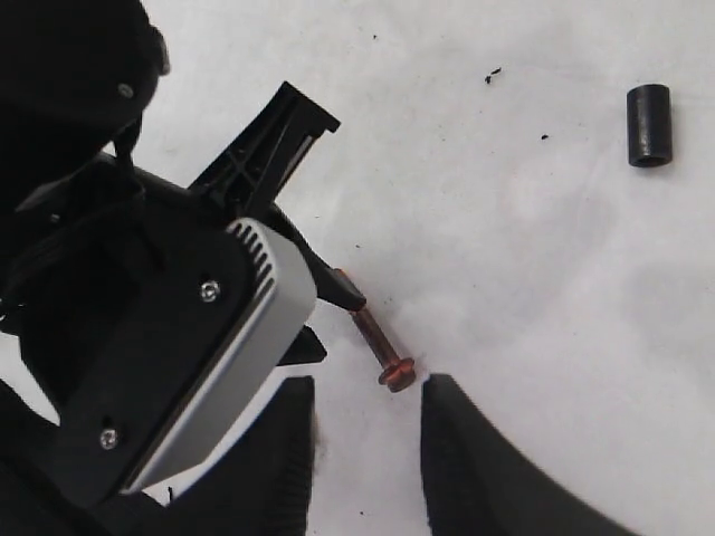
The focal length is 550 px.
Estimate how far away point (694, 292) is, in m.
0.231
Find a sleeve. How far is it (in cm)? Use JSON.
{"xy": [648, 125], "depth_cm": 23.3}
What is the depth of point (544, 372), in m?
0.249
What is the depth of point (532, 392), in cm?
25.0
